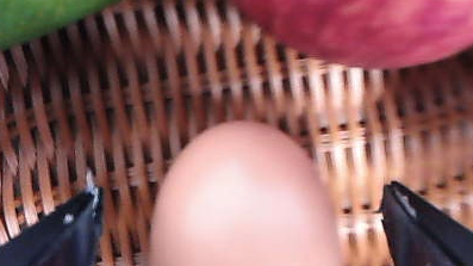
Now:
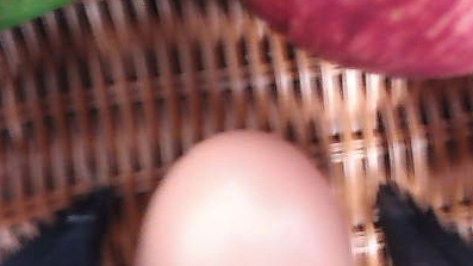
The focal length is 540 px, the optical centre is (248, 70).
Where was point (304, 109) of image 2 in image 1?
[294, 105]
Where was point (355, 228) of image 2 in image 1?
[342, 211]
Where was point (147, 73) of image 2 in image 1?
[156, 76]
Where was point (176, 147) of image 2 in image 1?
[183, 141]
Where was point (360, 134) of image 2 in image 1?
[344, 126]
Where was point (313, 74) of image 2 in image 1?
[301, 74]
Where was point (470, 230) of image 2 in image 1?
[445, 211]
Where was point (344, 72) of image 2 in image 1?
[328, 71]
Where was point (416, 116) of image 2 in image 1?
[393, 109]
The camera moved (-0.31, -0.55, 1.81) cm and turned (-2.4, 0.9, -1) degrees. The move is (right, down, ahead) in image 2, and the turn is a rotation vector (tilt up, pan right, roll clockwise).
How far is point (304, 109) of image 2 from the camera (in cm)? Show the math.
Match in image 1: (294, 105)
Lens distortion: small
Corrected for the turn = (294, 105) rotated by (2.4, -0.9, 1) degrees = (285, 83)
Shift in y = 83 - 109 = -26 px
Pixels from centre = 83 - 70 = 13 px
Depth = (focal length · move down - pixels from centre · move ahead) / shift = (540 · (-0.55) - 13 · 1.81) / (-26) = (-297 - 23.53) / (-26) = -320.53 / (-26) = 12.3 cm
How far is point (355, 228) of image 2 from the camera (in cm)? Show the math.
Match in image 1: (342, 211)
Lens distortion: small
Corrected for the turn = (342, 211) rotated by (2.4, -0.9, 1) degrees = (330, 188)
Shift in y = 188 - 228 = -40 px
Pixels from centre = 188 - 70 = 118 px
Depth = (focal length · move down - pixels from centre · move ahead) / shift = (540 · (-0.55) - 118 · 1.81) / (-40) = (-297 - 213.58) / (-40) = -510.58 / (-40) = 12.8 cm
